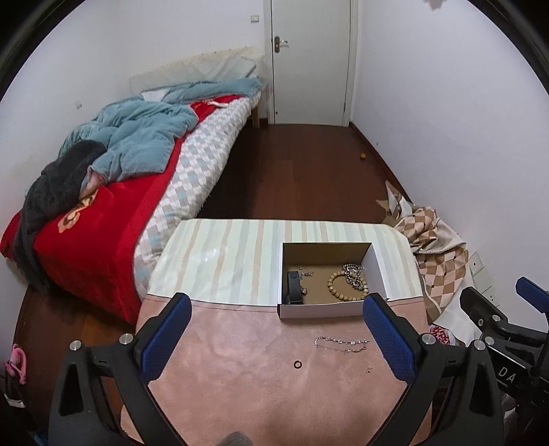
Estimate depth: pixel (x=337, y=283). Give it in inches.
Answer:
15.6 in
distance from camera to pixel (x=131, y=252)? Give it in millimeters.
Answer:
398 mm
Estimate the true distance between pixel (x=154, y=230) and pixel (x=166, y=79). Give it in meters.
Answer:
2.187 m
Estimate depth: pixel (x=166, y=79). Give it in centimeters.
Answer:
159.3 cm
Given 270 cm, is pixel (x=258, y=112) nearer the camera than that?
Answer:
yes
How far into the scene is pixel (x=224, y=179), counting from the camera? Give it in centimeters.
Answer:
141.8 cm
